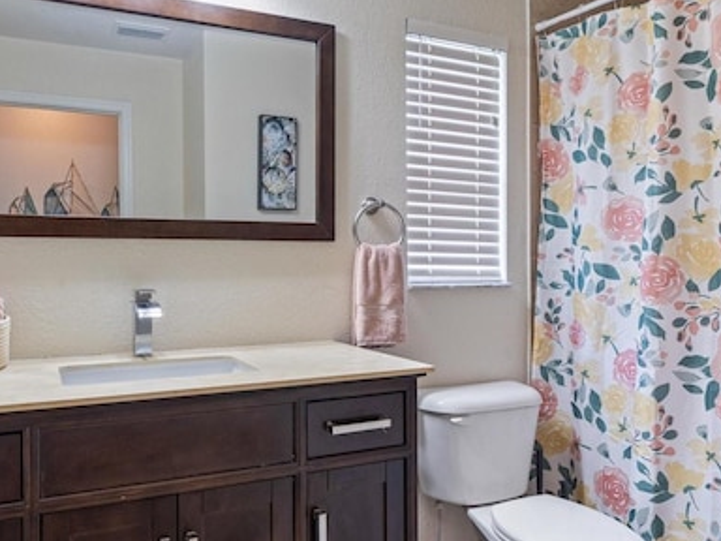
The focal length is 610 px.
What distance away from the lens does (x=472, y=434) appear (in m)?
2.03

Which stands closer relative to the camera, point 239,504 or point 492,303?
point 239,504

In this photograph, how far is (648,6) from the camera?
2.02 meters

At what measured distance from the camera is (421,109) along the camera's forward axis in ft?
7.22

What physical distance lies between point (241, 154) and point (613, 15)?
1355mm

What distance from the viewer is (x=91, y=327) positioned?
1.68 m

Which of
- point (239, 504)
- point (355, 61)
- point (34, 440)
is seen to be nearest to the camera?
point (34, 440)

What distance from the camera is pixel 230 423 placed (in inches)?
53.8

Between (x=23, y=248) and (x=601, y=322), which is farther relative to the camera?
(x=601, y=322)

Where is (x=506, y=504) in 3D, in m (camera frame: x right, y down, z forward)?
(0.46, 0.74, 1.98)

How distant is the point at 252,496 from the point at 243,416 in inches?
7.5

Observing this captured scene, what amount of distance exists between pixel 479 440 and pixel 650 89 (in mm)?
1260

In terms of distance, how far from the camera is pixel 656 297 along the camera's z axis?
197 cm

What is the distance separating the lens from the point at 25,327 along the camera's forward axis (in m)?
1.60

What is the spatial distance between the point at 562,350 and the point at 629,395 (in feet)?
1.00

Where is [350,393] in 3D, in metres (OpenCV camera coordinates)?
(-0.03, 0.31, 1.53)

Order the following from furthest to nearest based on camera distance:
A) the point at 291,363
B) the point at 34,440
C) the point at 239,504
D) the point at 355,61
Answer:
1. the point at 355,61
2. the point at 291,363
3. the point at 239,504
4. the point at 34,440

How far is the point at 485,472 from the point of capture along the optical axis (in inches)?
80.7

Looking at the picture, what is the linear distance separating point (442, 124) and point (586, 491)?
141cm

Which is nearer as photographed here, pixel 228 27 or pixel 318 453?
pixel 318 453

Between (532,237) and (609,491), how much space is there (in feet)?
3.11

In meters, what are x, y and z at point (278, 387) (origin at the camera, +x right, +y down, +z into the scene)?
(-0.19, 0.28, 1.42)

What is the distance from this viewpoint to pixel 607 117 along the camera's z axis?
2.16 meters
